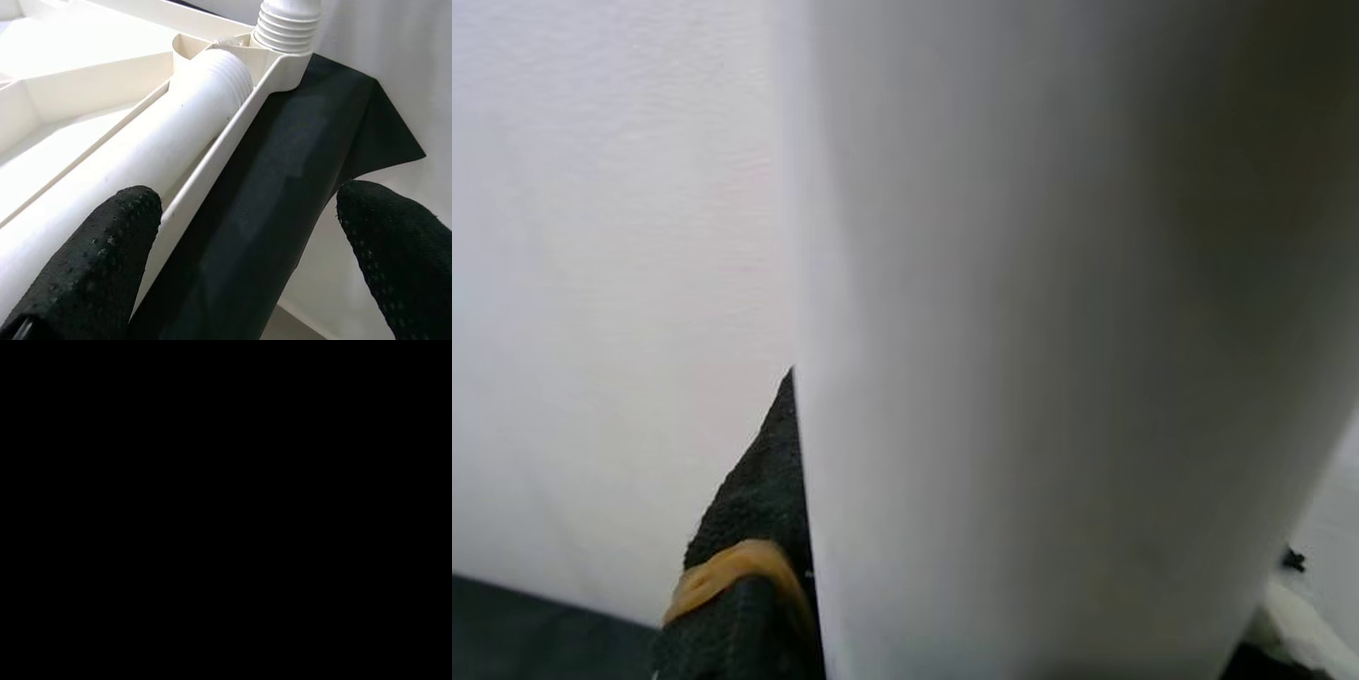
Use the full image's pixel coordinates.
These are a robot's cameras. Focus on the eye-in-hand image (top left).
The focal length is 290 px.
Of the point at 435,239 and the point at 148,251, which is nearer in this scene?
the point at 435,239

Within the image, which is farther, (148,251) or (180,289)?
(180,289)

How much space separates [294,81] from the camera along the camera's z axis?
0.285 meters

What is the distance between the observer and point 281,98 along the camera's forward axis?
28.3 centimetres

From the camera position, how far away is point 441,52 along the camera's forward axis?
27.2 centimetres

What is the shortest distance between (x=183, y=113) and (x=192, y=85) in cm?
2.5

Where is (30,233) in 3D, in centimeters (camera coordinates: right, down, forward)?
(-7.6, 2.5, 11.0)

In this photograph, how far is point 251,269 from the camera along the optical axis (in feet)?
0.551

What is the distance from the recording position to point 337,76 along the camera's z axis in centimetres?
32.6

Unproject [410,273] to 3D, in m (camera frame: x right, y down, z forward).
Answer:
(0.042, 0.024, 0.066)

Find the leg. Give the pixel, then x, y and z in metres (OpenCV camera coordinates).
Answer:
(141, 162), at (-0.044, -0.003, 0.145)

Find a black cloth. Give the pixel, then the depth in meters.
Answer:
(297,162), 0.228 meters

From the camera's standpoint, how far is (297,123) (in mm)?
259

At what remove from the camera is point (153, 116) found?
0.162 m

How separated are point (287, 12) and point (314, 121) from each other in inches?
3.74

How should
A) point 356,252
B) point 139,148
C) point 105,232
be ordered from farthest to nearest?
point 139,148, point 356,252, point 105,232

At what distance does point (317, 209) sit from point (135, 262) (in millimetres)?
171

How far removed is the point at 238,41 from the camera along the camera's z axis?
0.889 feet
